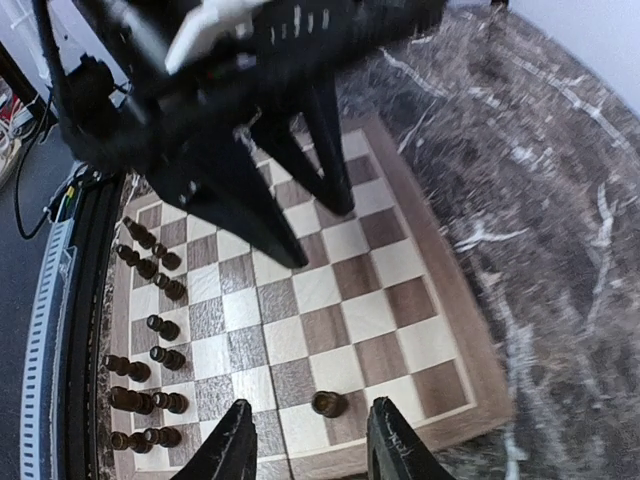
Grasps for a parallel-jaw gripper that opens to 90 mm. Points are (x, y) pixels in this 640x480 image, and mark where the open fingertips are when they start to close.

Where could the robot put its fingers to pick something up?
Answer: [[168, 385], [183, 420]]

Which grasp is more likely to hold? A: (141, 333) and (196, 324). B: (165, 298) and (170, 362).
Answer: A

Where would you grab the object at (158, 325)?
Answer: [[142, 326], [194, 335]]

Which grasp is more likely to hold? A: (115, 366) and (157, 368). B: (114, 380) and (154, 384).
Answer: A

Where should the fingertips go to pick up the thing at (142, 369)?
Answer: [[132, 353], [142, 386]]

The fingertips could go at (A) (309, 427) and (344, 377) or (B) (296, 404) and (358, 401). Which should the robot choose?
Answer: A

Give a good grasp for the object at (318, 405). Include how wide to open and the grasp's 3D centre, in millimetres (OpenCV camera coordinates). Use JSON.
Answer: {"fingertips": [[315, 431], [337, 374]], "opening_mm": 39, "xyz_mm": [10, 100, 196]}

